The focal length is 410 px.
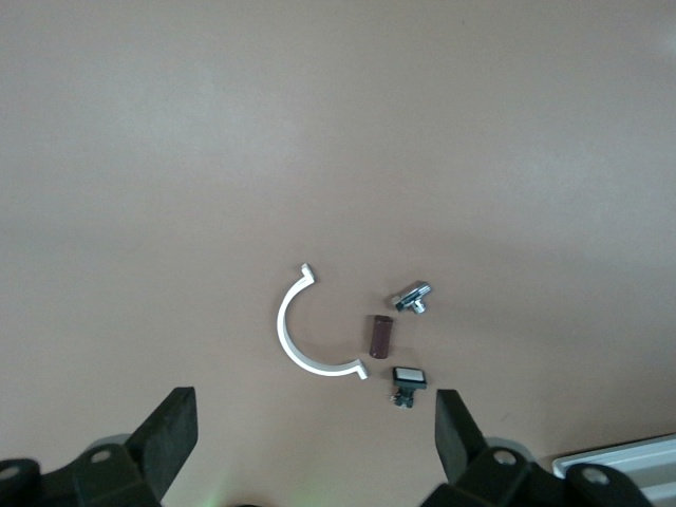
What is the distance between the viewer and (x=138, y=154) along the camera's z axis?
595 mm

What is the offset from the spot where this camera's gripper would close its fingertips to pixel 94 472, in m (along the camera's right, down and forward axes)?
(-0.052, -0.008, -0.061)

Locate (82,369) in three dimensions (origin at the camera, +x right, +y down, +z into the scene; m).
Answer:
(-0.422, 0.181, 0.662)

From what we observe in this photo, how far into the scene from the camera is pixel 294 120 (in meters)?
0.583

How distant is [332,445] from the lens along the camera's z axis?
0.681 metres

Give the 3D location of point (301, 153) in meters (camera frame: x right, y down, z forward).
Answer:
(-0.058, -0.151, 0.592)

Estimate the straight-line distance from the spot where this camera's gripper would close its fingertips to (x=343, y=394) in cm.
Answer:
52.4

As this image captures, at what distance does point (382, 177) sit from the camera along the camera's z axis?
0.596 meters

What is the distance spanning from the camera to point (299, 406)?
2.192ft

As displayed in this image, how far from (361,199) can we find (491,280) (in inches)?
9.20

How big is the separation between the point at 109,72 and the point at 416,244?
0.505 metres

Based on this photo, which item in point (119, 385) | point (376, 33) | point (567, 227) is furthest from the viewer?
point (119, 385)

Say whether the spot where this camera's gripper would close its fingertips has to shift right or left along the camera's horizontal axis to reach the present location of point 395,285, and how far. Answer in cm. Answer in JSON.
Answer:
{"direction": "right", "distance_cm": 9.3}

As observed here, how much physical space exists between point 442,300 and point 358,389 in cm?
19.6

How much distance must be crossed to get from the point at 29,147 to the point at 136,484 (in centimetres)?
68.7

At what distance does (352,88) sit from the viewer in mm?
573

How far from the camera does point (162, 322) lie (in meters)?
0.645

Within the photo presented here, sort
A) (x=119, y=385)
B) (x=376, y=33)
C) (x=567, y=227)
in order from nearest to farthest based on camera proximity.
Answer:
(x=376, y=33), (x=567, y=227), (x=119, y=385)

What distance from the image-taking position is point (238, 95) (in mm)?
578

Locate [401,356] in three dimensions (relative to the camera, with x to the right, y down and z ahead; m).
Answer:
(0.096, 0.156, 0.649)

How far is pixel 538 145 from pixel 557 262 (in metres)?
0.177

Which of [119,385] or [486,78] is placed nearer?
[486,78]

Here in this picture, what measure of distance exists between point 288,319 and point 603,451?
556mm

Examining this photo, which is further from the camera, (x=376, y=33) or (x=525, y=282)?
(x=525, y=282)

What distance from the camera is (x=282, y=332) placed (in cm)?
62.3

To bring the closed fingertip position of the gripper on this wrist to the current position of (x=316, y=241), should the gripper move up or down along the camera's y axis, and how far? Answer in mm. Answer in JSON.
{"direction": "up", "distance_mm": 87}
